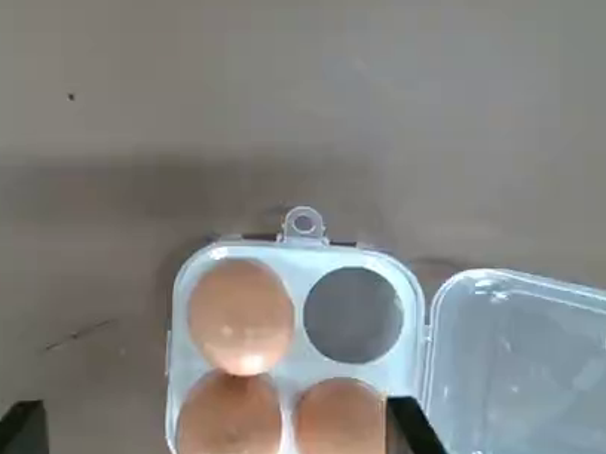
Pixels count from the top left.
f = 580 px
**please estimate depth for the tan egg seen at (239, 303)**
22.0 centimetres

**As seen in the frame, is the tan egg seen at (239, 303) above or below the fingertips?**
above

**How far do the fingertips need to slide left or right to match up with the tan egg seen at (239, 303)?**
0.3 centimetres right

